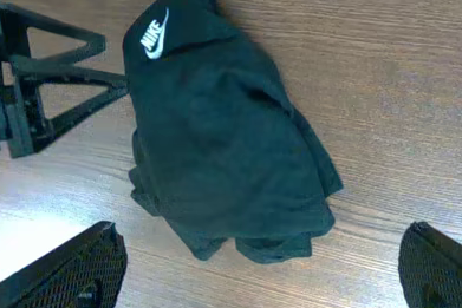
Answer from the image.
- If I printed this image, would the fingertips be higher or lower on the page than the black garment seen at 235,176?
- lower
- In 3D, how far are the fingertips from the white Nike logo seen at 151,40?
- 296 mm
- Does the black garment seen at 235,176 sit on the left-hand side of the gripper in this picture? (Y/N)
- Y
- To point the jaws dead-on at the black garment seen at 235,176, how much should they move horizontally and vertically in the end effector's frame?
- 22 mm to the left / 123 mm down
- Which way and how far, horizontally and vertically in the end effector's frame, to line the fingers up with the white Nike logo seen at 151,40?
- 103 mm to the left / 25 mm down
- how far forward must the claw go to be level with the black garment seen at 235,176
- 201 mm
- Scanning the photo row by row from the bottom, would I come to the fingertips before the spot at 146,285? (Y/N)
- N
